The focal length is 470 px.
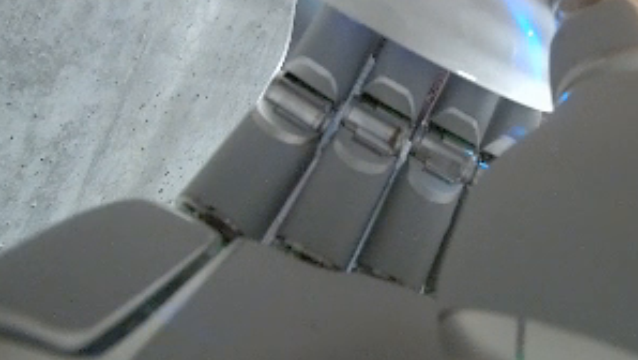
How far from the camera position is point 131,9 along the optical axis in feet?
2.12

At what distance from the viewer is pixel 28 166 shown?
636mm

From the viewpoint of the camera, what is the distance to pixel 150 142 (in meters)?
0.84

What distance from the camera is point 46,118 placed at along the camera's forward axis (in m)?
0.62

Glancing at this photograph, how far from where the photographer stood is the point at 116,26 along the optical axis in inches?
25.27

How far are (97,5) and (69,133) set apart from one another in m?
0.15

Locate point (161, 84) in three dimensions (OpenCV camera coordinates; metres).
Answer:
(-0.216, -0.131, 0.779)

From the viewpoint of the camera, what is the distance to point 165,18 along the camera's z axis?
710 millimetres

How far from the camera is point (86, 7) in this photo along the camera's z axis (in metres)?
0.59

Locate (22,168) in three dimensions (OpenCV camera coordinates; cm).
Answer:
(-31.0, -1.4, 63.0)

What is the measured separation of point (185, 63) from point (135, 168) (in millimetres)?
168

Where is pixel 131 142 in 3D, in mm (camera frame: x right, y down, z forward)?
(-256, -53, 789)

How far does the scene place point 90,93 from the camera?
0.66m

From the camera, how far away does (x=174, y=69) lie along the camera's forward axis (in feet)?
2.60
